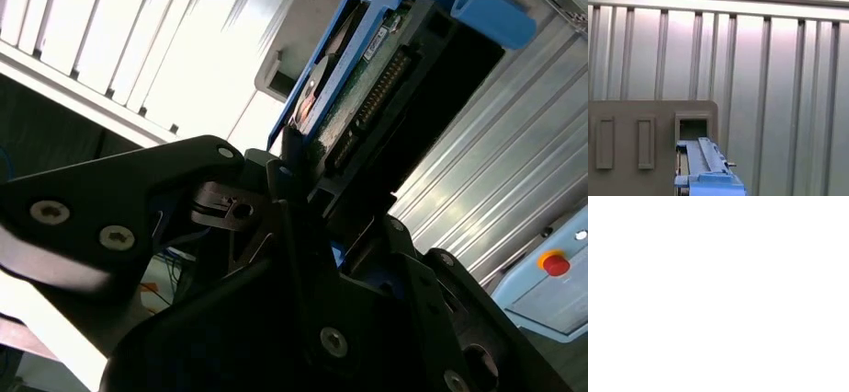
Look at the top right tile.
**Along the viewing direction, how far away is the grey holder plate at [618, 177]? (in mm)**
417 millimetres

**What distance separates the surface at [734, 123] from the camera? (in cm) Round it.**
44 centimetres

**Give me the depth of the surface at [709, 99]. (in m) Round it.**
0.43 metres

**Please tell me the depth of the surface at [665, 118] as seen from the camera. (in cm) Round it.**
42 centimetres

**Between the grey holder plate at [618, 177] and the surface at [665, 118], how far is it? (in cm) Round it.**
8 centimetres

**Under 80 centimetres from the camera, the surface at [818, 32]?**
yes

